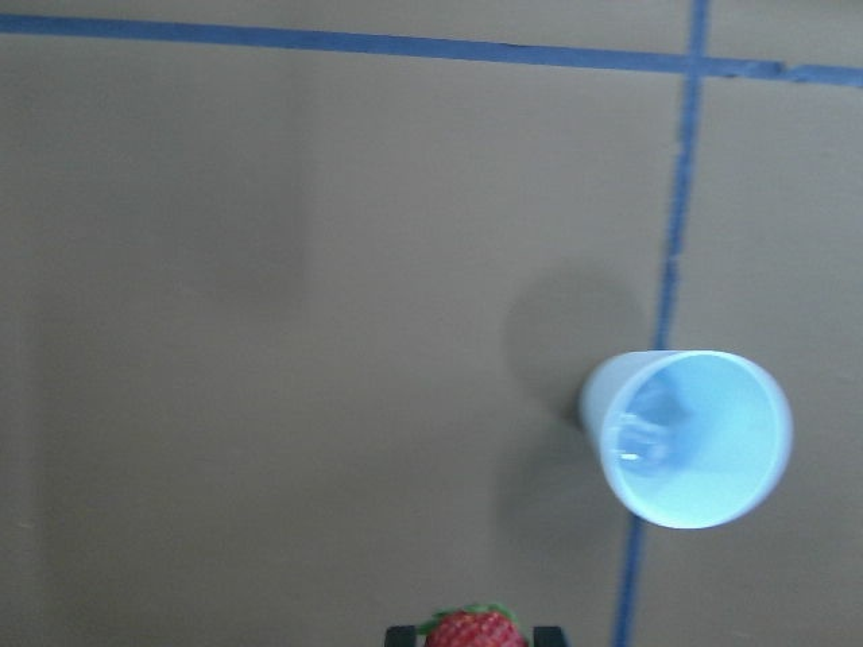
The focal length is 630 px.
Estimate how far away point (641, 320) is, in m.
0.344
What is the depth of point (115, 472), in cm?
34.3
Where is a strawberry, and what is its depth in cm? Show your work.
Position in the image: (478, 626)
Edge pixels: (421, 625), (517, 625)
Apparent span = 517 − 421 = 96 px
Real span ≈ 2.3 cm
Depth = focal length × real span / apparent span = 630 × 2.3 / 96 = 15.1 cm
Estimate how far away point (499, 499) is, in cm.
35.0
